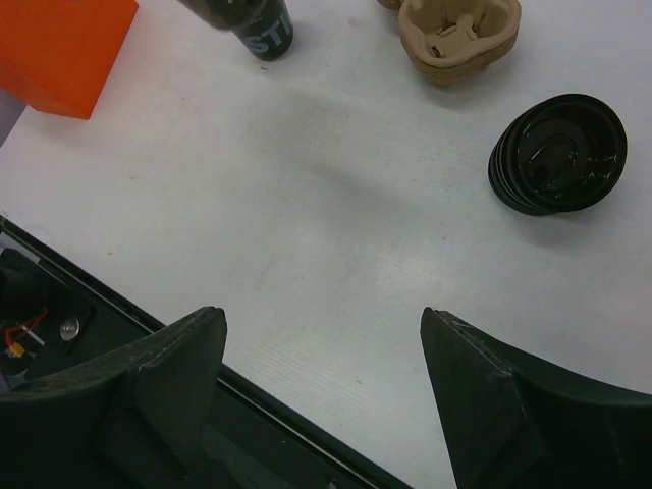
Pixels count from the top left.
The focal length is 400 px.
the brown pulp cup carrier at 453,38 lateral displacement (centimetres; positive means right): 14.4
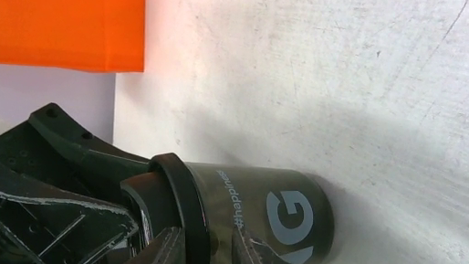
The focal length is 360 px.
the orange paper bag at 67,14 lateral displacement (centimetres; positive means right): -16.9
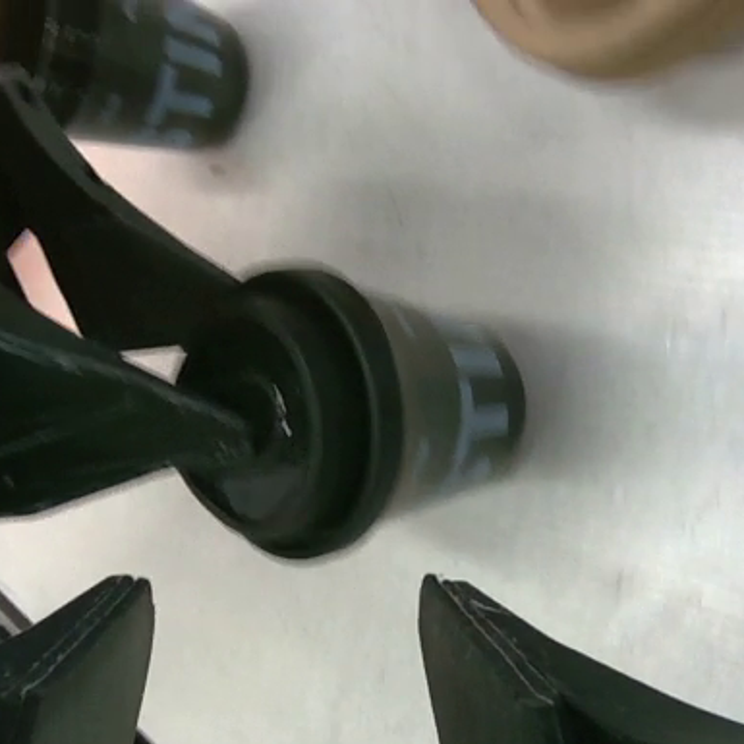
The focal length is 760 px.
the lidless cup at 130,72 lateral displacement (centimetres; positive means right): -6.3
